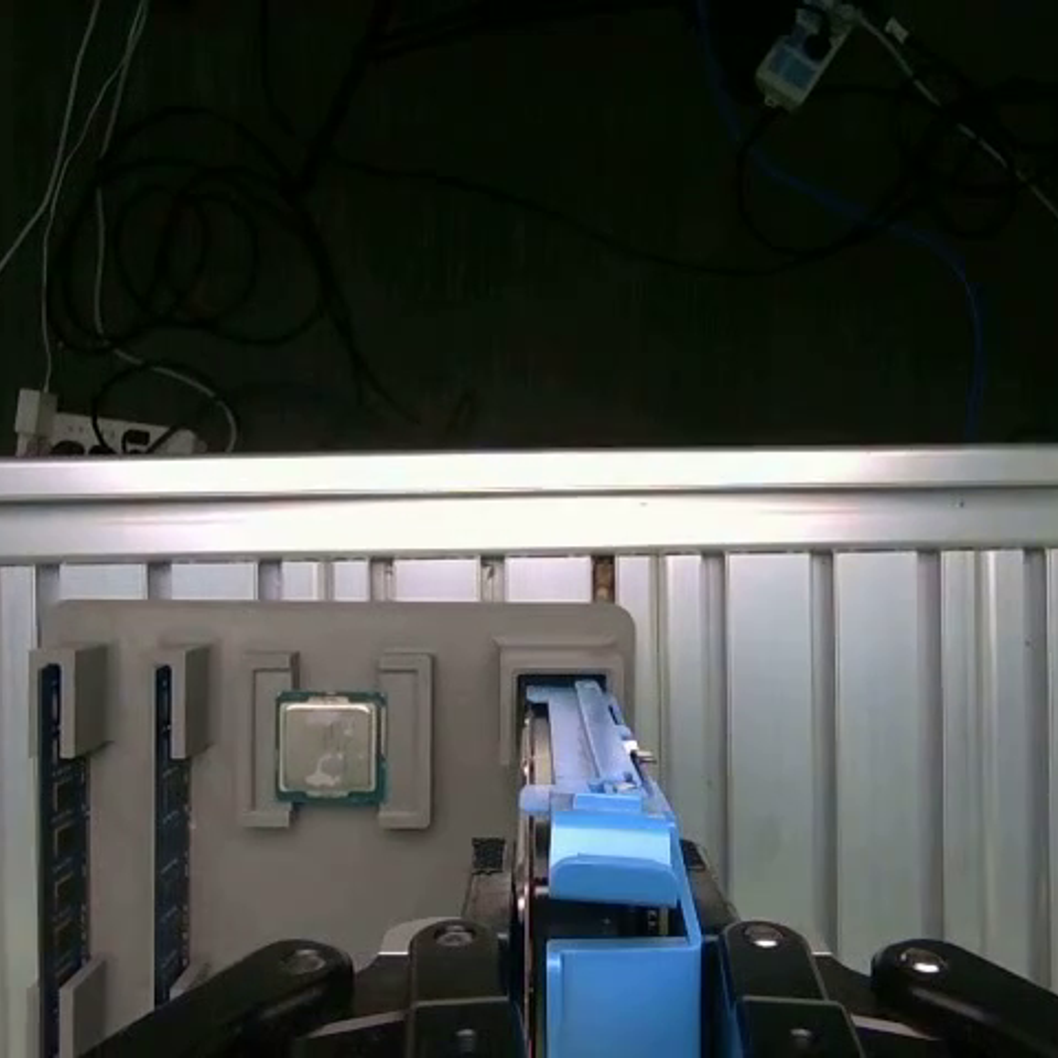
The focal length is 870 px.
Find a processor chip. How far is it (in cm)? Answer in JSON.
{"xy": [329, 728], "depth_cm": 29.2}
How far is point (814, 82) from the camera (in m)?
1.134
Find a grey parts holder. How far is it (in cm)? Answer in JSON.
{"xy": [325, 871], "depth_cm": 30.4}
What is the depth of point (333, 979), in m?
0.102
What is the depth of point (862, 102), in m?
1.145
